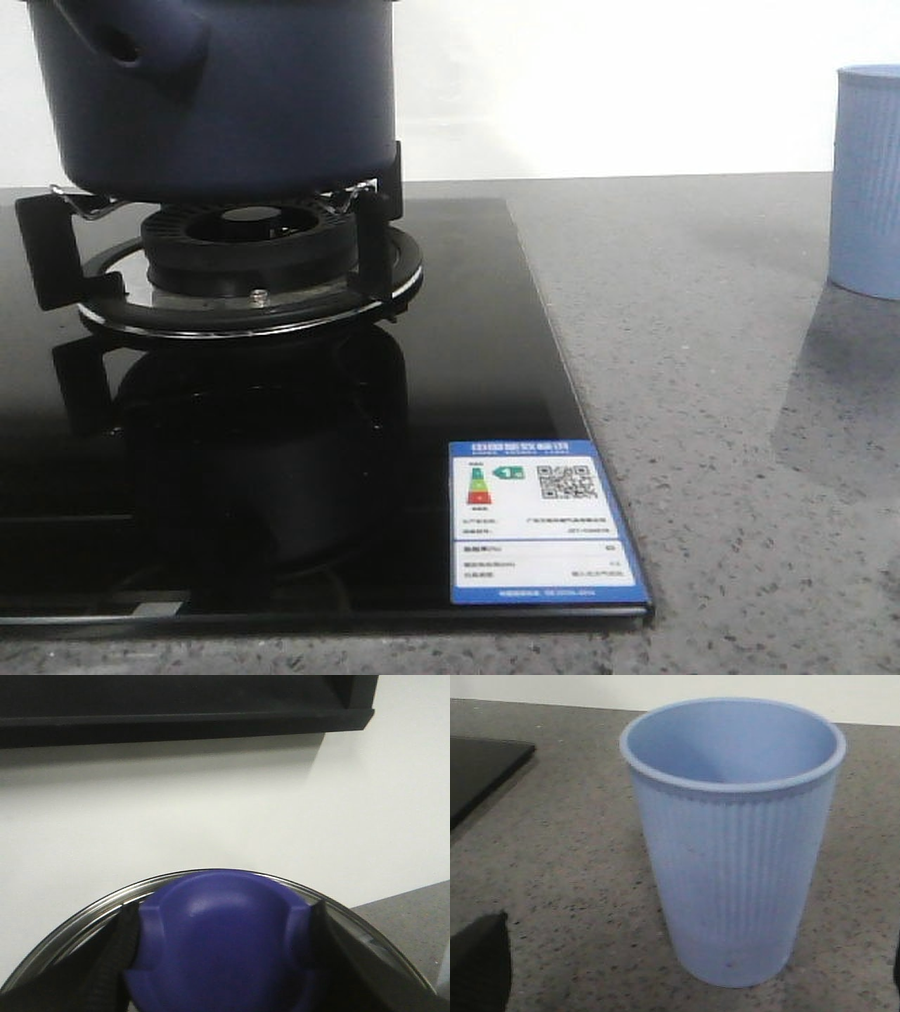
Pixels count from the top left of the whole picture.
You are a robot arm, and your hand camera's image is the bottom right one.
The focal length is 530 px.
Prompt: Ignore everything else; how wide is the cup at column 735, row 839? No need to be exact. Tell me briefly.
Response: Just about 7cm.

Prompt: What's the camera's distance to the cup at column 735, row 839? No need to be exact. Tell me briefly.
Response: Maybe 17cm.

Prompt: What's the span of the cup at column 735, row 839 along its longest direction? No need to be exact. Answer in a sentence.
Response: I make the cup at column 735, row 839 about 11cm.

